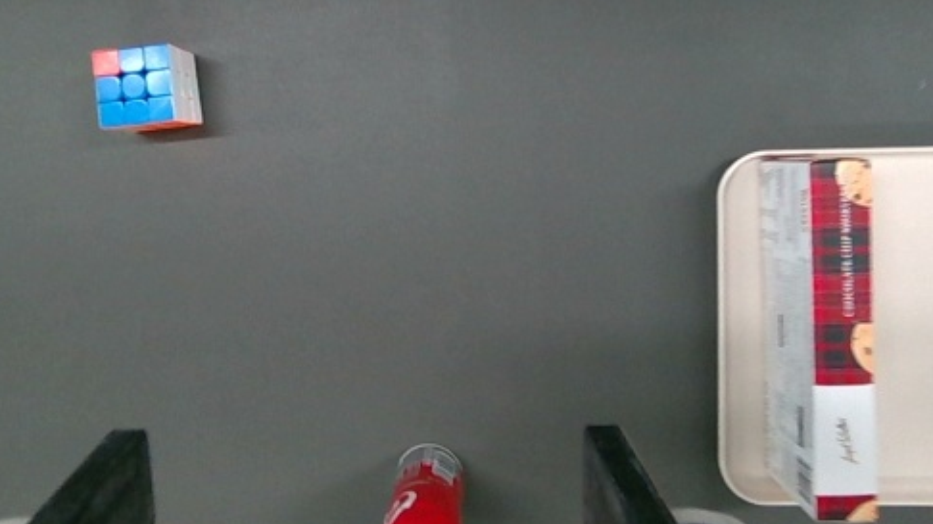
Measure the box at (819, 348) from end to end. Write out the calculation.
Real size ≈ 22.7 cm
Endpoints: (814, 161), (824, 519)
Size in the image = √((824 − 814)² + (519 − 161)²) = 358 px
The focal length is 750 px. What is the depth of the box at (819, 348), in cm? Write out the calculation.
Depth = focal length × real size ÷ size in the image = 750 × 22.7 ÷ 358 = 47.6 cm
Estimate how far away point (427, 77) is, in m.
0.566
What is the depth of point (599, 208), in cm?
56.2
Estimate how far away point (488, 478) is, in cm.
57.5
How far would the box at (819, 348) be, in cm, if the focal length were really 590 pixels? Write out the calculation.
Depth = focal length × real size ÷ size in the image = 590 × 22.7 ÷ 358 = 37.4 cm
